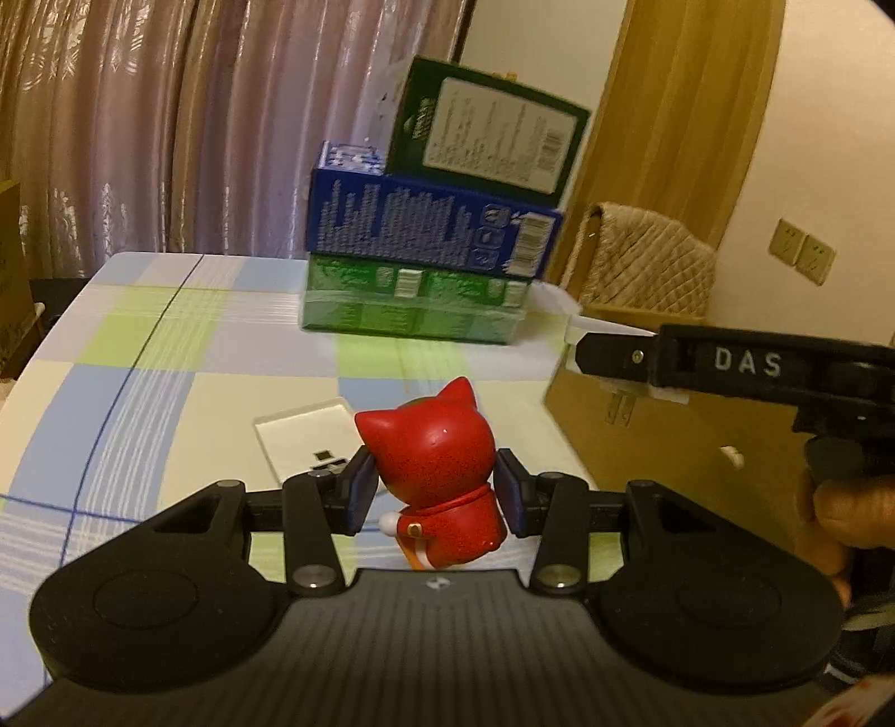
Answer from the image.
the red cat figurine z distance from camera: 5.2 inches
width of the red cat figurine: 1.5 inches
camera-to-white square tray distance: 13.1 inches
larger camera distance the cardboard box or the checked desk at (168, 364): the checked desk
